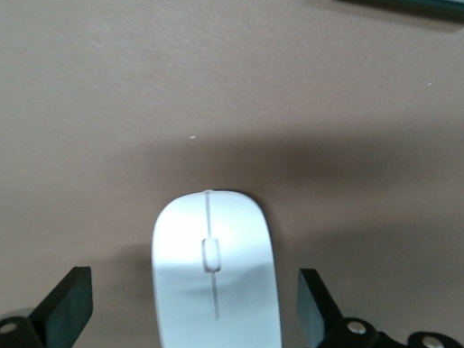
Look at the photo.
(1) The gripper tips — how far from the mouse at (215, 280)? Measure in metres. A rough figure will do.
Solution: The Euclidean distance from the gripper fingertips to the mouse at (215, 280) is 0.01m.
